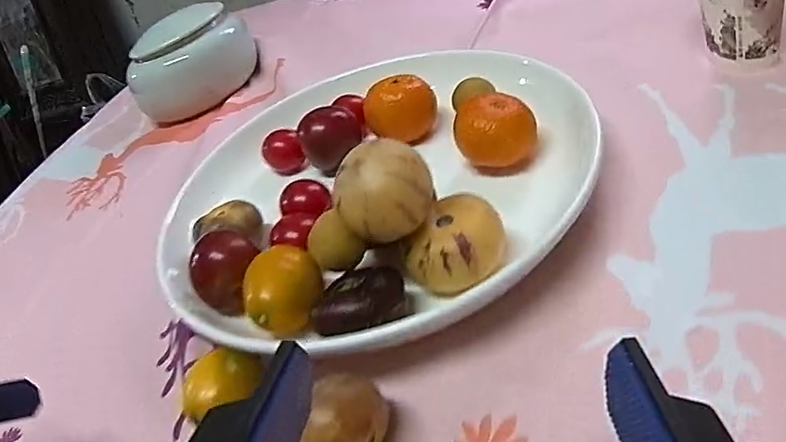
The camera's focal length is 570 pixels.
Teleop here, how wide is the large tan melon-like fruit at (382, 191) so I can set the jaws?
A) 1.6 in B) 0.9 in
A
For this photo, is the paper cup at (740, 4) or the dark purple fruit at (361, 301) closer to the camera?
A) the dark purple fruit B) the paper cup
A
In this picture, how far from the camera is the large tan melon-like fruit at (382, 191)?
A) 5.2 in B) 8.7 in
B
